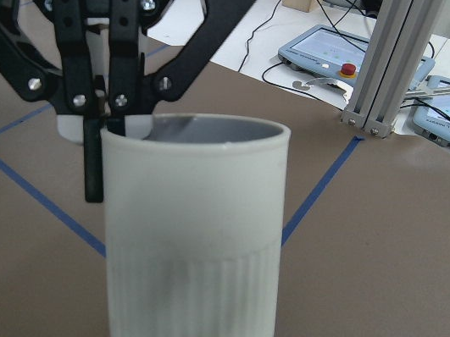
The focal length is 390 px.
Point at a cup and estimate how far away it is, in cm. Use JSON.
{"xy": [194, 180], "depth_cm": 14.6}
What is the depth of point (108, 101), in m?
0.18
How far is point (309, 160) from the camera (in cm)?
51.9
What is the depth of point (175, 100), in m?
0.18
